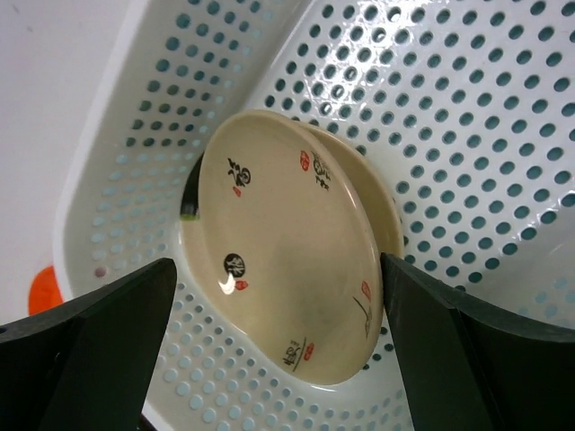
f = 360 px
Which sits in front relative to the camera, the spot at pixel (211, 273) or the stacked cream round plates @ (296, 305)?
stacked cream round plates @ (296, 305)

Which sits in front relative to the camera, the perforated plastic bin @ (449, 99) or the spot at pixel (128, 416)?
spot at pixel (128, 416)

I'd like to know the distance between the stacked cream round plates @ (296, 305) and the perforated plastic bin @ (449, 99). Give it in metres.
0.139

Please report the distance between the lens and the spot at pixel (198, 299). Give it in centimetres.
27.0

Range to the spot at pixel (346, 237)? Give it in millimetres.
162

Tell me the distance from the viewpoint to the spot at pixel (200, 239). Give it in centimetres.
25.5

